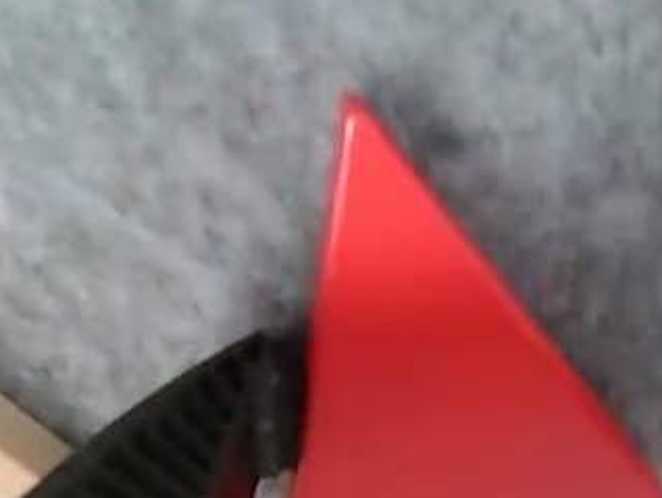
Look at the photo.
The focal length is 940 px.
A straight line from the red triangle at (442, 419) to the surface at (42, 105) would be 0.060 m long.
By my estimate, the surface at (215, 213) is 0.113 m from the camera.
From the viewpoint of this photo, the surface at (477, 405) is 0.115 m away.
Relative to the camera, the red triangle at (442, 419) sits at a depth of 0.116 m.
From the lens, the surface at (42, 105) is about 0.108 m away.
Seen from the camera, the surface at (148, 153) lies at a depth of 0.110 m.
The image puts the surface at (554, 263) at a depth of 0.116 m.
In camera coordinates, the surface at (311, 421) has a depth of 0.116 m.
